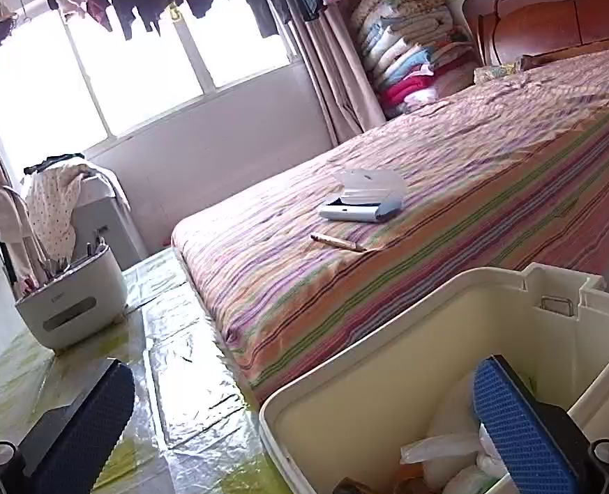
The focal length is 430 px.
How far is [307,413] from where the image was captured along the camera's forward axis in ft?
0.926

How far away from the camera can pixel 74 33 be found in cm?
239.7

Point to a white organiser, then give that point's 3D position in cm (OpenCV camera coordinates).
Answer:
[70, 303], at (-39.0, 9.4, 63.8)

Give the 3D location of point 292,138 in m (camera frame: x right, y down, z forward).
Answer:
(-0.085, -0.783, 3.028)

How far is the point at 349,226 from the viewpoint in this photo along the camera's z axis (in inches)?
23.04

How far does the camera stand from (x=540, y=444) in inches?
2.79

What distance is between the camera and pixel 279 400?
0.910 feet

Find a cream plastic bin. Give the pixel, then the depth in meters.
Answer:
[356, 390], 0.295 meters

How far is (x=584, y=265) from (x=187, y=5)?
2.730 metres

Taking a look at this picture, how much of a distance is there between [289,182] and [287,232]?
0.602 meters

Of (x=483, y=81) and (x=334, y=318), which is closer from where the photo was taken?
(x=334, y=318)

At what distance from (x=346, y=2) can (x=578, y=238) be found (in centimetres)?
286.8

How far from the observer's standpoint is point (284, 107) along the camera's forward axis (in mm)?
2986

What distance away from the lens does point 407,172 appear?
0.761m

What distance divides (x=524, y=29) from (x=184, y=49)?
2215 millimetres

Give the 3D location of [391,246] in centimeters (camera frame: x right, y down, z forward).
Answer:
(10.0, -0.1, 48.9)

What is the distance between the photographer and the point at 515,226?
53.6 centimetres

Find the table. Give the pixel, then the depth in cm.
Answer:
[175,460], 26.5 cm

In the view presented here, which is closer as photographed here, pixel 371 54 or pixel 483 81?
pixel 483 81
